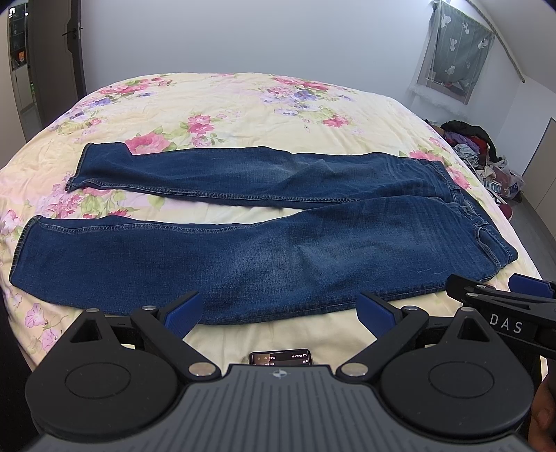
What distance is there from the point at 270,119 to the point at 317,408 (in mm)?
772

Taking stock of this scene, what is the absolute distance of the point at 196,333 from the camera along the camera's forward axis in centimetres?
29.9

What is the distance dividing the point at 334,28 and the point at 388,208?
2.04 m

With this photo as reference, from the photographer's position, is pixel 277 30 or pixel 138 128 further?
pixel 277 30

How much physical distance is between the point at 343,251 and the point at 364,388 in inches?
13.66

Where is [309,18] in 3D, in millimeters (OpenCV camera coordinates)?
(269, -1728, 1564)

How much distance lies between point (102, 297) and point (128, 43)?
90.54 inches

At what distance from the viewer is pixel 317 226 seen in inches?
16.55

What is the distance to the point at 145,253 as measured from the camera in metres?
0.35

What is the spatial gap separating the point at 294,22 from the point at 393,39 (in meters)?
0.91

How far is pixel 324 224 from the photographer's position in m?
0.43

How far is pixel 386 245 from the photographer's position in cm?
40.3

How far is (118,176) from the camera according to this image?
1.490ft

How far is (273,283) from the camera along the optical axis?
345mm

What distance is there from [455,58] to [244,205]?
2.86 metres

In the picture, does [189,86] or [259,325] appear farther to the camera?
[189,86]

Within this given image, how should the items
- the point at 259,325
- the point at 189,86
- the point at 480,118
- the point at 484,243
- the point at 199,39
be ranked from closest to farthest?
the point at 259,325, the point at 484,243, the point at 189,86, the point at 199,39, the point at 480,118

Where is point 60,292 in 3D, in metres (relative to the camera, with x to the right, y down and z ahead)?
(-0.322, 0.090, 0.278)

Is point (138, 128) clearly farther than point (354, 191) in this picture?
Yes

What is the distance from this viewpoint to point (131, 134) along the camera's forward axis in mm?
595

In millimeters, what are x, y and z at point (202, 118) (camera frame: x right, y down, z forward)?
(-216, -331, 683)

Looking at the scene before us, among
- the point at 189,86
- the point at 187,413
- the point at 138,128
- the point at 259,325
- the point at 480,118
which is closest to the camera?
the point at 187,413

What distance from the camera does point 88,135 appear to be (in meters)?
0.58
